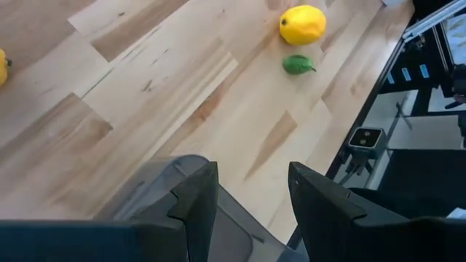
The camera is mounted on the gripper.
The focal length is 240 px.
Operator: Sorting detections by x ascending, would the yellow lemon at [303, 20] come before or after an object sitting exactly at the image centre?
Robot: After.
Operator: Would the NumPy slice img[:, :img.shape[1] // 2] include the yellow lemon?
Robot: No.
